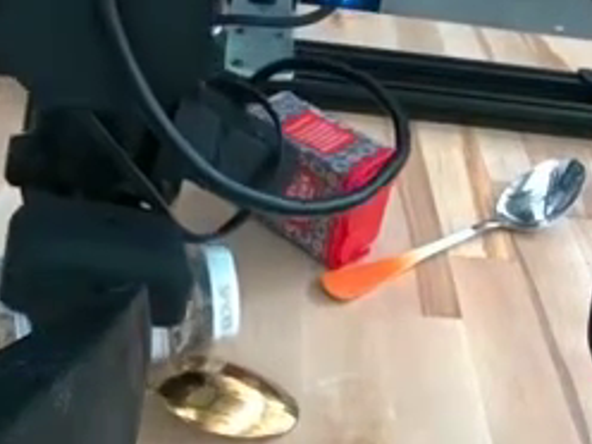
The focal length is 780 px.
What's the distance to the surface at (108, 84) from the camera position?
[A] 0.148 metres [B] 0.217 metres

B

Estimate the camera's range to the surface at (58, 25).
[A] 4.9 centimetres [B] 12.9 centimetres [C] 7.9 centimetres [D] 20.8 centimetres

D

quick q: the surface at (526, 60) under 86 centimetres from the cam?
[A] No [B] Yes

B

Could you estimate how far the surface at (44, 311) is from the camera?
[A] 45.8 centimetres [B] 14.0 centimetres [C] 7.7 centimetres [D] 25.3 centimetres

D

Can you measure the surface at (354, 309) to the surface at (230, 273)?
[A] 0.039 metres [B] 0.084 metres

B

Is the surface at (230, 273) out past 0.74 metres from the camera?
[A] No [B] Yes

A

